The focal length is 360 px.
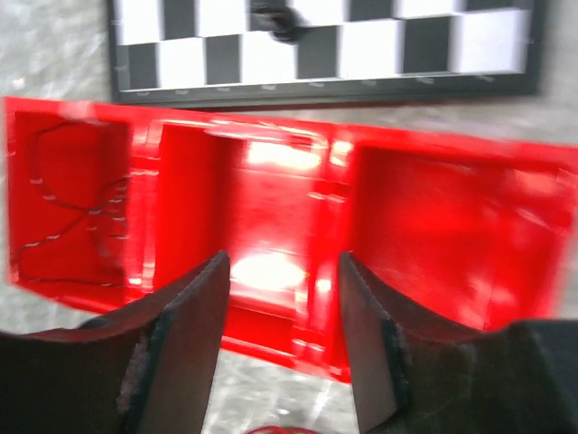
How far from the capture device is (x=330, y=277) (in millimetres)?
207

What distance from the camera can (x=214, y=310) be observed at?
0.386 feet

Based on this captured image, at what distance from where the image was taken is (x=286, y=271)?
0.956 ft

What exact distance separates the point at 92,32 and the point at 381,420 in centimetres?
37.1

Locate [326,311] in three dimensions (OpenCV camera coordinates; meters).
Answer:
(0.018, 0.056, 0.209)

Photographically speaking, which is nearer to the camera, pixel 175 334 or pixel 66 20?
pixel 175 334

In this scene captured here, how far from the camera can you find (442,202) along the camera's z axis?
25.1 cm

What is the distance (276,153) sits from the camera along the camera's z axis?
282 mm

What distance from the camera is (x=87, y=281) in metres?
0.323

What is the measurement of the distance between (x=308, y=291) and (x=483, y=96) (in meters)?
0.165

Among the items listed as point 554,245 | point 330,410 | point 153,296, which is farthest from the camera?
point 330,410

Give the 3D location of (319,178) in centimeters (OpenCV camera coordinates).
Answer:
(1.3, -2.1, 20.0)

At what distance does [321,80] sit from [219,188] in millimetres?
120

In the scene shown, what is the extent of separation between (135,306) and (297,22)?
0.729 ft

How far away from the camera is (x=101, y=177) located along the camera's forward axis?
1.065 ft

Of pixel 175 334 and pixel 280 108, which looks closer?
pixel 175 334

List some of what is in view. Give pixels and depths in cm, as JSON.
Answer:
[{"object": "chessboard", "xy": [325, 45], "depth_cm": 24.1}]

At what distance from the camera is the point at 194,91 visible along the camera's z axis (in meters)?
0.271
